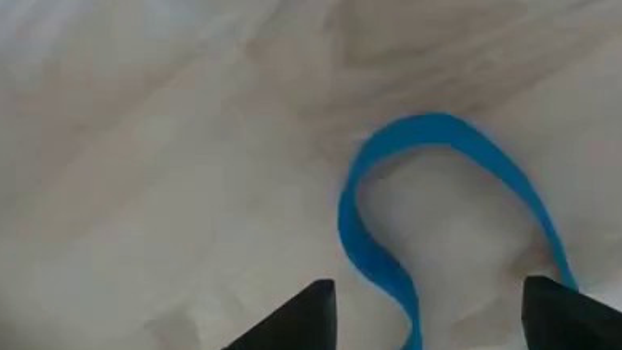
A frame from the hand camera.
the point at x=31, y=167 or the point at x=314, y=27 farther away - the point at x=31, y=167
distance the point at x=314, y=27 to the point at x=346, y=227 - 0.05 meters
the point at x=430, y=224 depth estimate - 0.12 meters
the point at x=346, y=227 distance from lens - 0.12 meters
